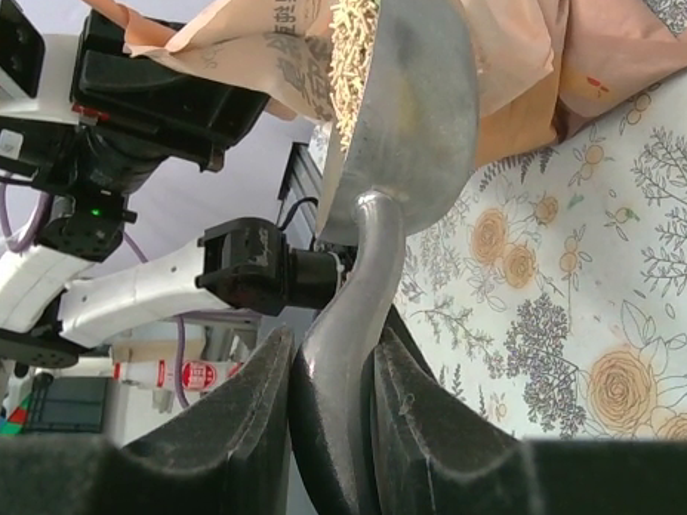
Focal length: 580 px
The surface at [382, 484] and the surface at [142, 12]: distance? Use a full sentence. Going straight from the surface at [382, 484] to the surface at [142, 12] covers 0.775 meters.
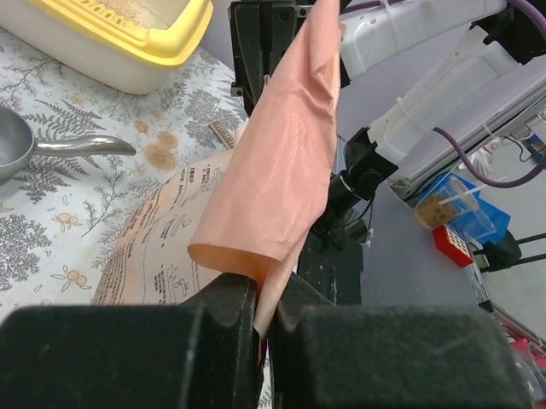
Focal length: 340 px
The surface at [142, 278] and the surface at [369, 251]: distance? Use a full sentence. Going straight from the surface at [142, 278] to the surface at [369, 251] covers 0.486 meters.
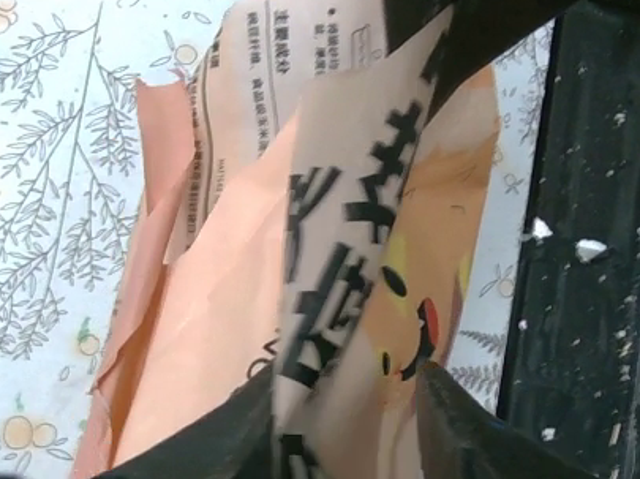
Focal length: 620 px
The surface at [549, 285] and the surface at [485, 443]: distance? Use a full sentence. Going straight from the surface at [549, 285] to the surface at [485, 443] covers 0.219 meters.
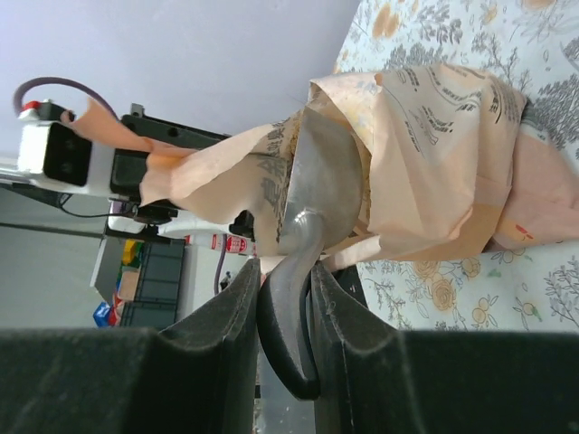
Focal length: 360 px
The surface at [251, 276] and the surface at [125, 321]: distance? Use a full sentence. Going straight from the surface at [251, 276] to the surface at [125, 321] covers 2.569 meters.
